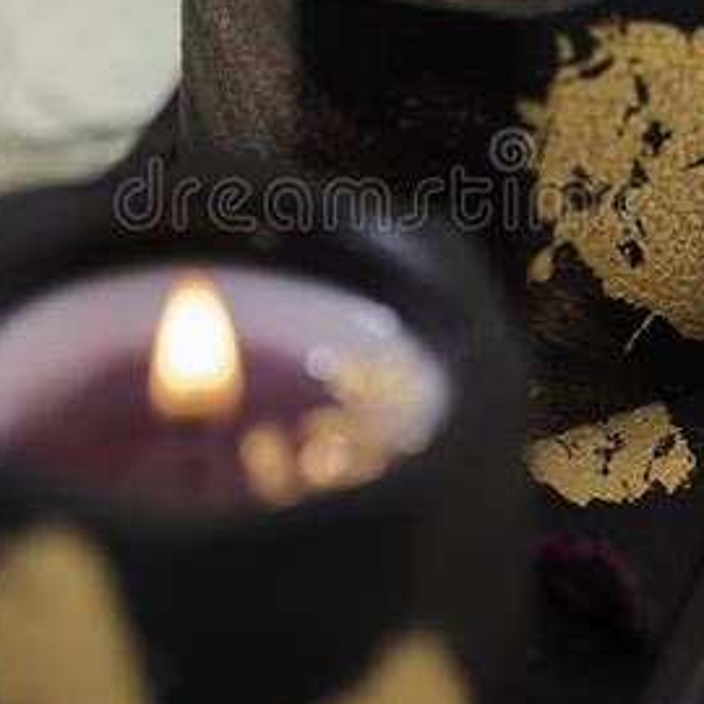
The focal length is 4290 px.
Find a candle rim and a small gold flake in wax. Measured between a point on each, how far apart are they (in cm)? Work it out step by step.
Candle rim: at (100, 243), depth ≈ 51.0 cm
Small gold flake in wax: at (311, 454), depth ≈ 48.6 cm
Gap across the image ≈ 3.5 cm
Depth gap = 51.0 - 48.6 = 2.4 cm
Total distance = sqrt(gap across the image^2 + depth gap^2) = sqrt(3.5^2 + 2.4^2) = 4.2 cm
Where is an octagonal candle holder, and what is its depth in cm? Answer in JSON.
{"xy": [199, 567], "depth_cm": 46.1}
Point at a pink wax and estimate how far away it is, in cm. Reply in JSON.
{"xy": [105, 379], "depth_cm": 49.9}
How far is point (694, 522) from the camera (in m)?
0.564
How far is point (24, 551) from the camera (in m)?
0.464
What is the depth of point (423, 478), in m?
0.467
